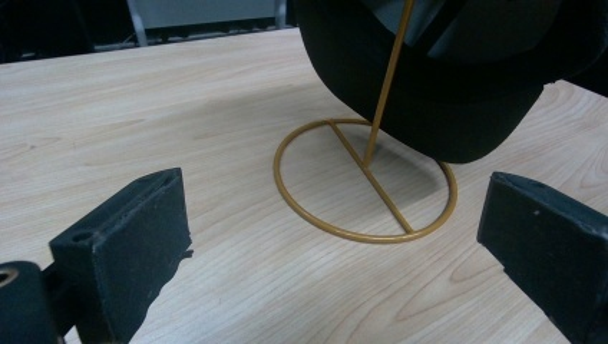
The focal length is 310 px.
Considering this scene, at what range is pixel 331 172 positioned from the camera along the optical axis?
0.896ft

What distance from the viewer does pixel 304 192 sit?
0.253 meters

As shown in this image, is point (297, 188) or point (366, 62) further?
point (297, 188)

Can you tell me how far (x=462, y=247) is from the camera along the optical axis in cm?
22.3

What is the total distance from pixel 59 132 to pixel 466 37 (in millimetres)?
360

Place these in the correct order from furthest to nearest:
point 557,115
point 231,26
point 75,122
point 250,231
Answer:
point 231,26, point 557,115, point 75,122, point 250,231

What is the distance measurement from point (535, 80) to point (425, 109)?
6.6cm

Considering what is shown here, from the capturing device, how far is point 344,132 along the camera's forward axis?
32.1 centimetres

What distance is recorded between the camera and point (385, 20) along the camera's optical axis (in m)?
0.257

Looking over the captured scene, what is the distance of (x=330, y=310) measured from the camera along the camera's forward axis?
18.3cm

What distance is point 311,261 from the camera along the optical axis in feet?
0.678

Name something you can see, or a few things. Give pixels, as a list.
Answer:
- thin gold wire stand (366, 178)

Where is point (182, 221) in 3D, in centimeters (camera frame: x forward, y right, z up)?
(8.1, -3.2, -1.3)

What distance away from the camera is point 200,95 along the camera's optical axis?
359mm

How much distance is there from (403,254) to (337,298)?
59 millimetres

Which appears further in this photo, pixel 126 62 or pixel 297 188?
pixel 126 62

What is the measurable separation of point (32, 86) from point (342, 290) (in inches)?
15.95

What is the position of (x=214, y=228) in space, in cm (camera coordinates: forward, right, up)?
(22.1, -6.4, -4.0)
